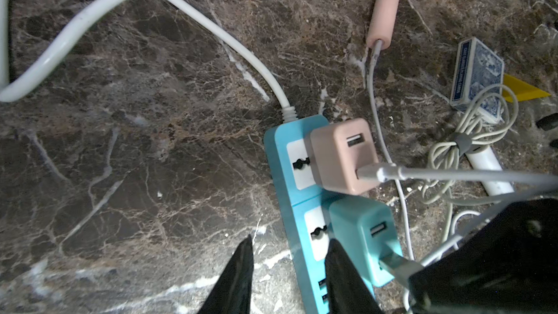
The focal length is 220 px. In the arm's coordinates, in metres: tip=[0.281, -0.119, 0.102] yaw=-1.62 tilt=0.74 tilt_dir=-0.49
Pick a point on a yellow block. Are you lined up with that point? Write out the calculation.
Yellow block: at (525, 92)
Where the gripper would land if lowered vertically: (245, 211)
Error right in the picture ≈ 0.364 m
Error up in the picture ≈ 0.123 m
Picture right, in the arm's axes = (cos(yaw), sin(yaw)) = (cos(-1.62), sin(-1.62)) = (-0.049, -0.999)
Picture up, in the arm's axes = (-sin(yaw), cos(yaw)) = (0.999, -0.049)
Move = error right × picture right + error up × picture up = 0.364 × (-0.049, -0.999) + 0.123 × (0.999, -0.049) = (0.105, -0.370) m
New position = tip + move = (0.281, -0.119) + (0.105, -0.370) = (0.386, -0.489) m
Distance to move = √(0.105² + (-0.370)²) = 0.385 m
Lined up (within 0.02 m)? 0.385 ≥ 0.02, so no
